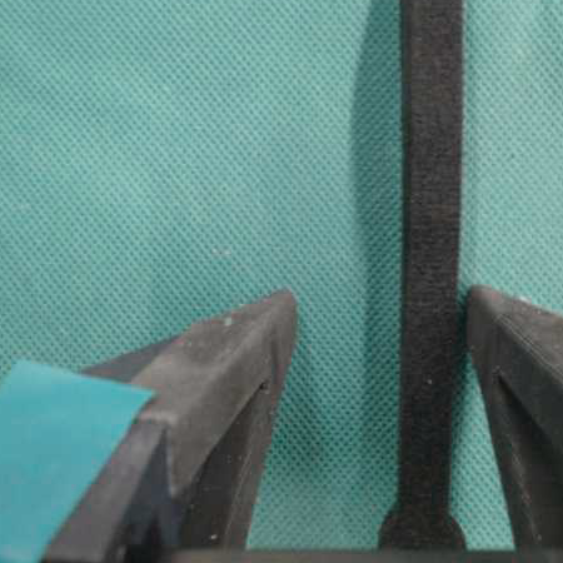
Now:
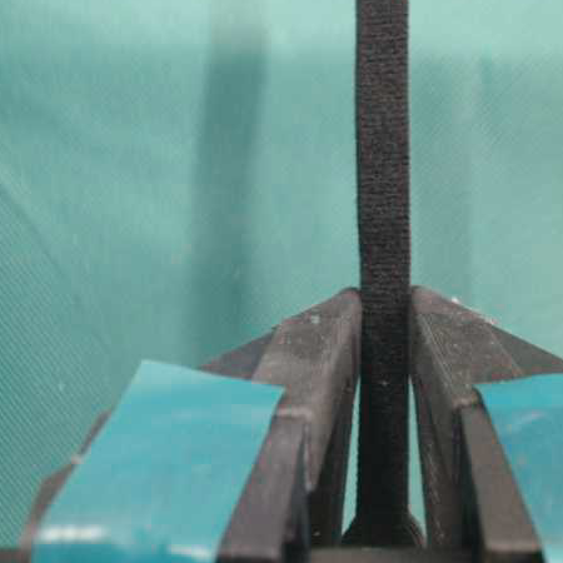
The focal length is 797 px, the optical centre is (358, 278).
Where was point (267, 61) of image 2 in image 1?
out of view
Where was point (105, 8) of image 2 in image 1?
out of view
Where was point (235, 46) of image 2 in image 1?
out of view
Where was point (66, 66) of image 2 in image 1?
out of view
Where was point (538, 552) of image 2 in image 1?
on the gripper
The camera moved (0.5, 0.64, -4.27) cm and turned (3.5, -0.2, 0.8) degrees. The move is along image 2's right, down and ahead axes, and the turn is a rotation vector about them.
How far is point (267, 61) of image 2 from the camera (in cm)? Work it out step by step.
Match in image 1: out of view, so can't triangulate
Estimated depth ≈ 21.4 cm
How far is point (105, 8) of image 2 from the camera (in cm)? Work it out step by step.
Match in image 1: out of view, so can't triangulate
Estimated depth ≈ 21.6 cm
